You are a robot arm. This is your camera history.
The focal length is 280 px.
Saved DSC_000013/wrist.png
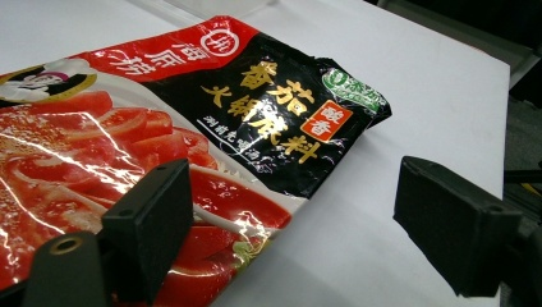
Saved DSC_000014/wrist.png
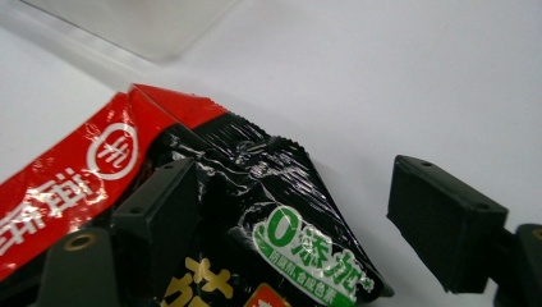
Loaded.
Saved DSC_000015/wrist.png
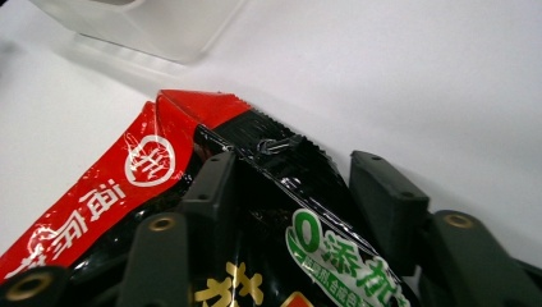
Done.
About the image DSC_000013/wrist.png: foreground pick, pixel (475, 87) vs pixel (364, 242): pixel (364, 242)
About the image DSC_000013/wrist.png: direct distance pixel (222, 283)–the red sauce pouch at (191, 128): 7 cm
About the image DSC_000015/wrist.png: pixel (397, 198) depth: 6 cm
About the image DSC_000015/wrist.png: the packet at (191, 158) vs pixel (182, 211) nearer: pixel (182, 211)
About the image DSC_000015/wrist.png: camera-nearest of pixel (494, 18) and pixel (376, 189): pixel (376, 189)
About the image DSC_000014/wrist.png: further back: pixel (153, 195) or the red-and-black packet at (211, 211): the red-and-black packet at (211, 211)
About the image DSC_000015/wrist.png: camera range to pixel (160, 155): 12 cm
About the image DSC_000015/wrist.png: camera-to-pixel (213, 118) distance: 12 cm
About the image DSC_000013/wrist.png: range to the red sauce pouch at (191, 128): 13 cm
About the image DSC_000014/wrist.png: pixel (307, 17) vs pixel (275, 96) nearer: pixel (275, 96)
